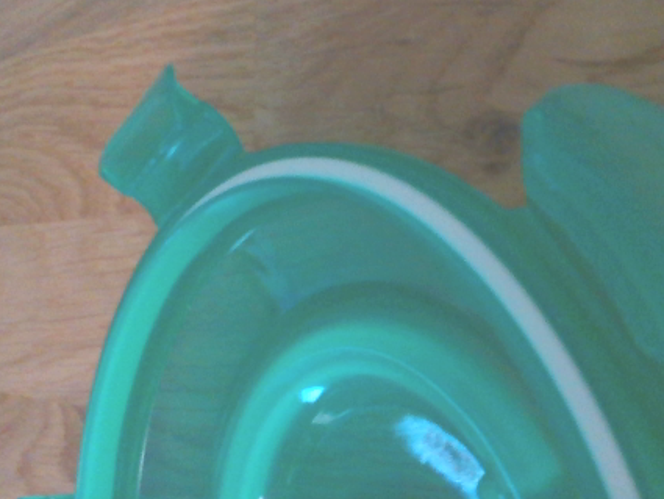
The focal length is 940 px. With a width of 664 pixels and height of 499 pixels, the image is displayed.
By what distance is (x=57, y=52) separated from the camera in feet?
0.88

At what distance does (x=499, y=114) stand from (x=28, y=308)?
0.547 feet

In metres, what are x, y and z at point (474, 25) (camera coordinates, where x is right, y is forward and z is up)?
(0.025, 0.167, 0.039)

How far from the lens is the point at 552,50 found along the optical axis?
156 millimetres

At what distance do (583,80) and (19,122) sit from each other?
18.7cm

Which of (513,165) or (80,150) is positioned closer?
(513,165)

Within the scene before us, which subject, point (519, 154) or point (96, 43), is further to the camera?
point (96, 43)

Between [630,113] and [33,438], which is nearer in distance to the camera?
[630,113]

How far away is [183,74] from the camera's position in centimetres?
22.6

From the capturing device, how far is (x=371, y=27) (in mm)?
184

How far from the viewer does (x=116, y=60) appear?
24.7 cm

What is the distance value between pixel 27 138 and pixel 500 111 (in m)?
0.17

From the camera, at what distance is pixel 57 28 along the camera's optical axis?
269 mm

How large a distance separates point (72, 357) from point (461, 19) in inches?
5.79

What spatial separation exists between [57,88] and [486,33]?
0.480 feet

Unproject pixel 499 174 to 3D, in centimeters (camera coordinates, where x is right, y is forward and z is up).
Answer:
(2.9, 16.2, 1.3)

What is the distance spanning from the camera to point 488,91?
6.47 inches

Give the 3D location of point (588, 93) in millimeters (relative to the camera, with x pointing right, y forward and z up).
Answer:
(40, 149, 25)

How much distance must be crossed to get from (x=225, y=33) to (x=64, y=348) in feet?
0.33

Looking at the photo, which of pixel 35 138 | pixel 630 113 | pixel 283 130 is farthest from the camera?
pixel 35 138

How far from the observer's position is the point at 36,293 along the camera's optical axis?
0.894ft

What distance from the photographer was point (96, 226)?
0.825 feet

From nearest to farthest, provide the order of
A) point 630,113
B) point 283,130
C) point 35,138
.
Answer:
point 630,113 → point 283,130 → point 35,138
